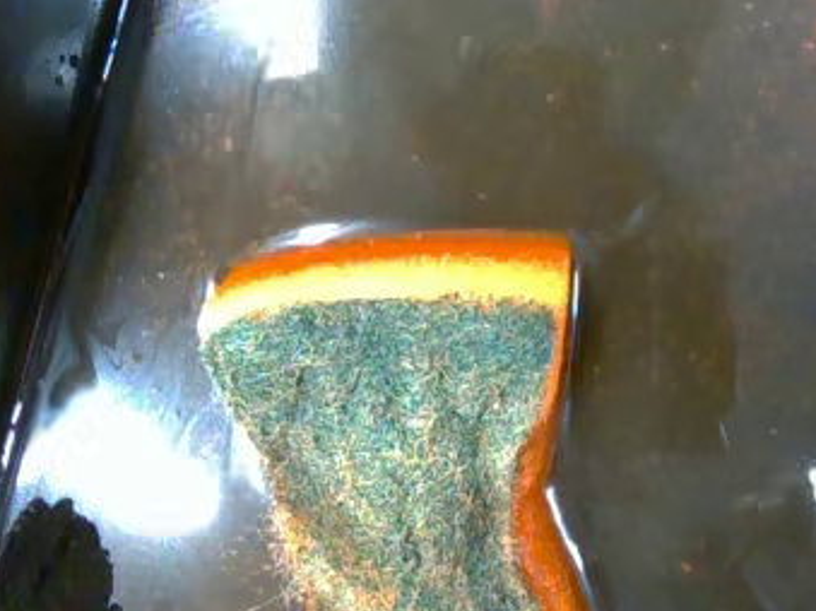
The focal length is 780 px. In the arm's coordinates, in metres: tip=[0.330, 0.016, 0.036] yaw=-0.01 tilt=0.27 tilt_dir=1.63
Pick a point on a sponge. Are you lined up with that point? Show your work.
Sponge: pixel (388, 340)
Spot straight below the gripper: (486, 490)
Offset right in the picture ≈ -0.013 m
Offset up in the picture ≈ 0.023 m
Picture right, in the arm's axes = (cos(yaw), sin(yaw)) = (cos(-0.01), sin(-0.01)) = (1.000, -0.010)
Picture up, in the arm's axes = (-sin(yaw), cos(yaw)) = (0.010, 1.000)
Move = offset right · picture right + offset up · picture up = -0.013 · (1.000, -0.010) + 0.023 · (0.010, 1.000) = (-0.013, 0.023) m
New position = tip + move = (0.330, 0.016) + (-0.013, 0.023) = (0.317, 0.039) m
Length of the move = √((-0.013)² + 0.023²) = 0.026 m
Lined up (within 0.02 m)? 0.026 ≥ 0.02, so no
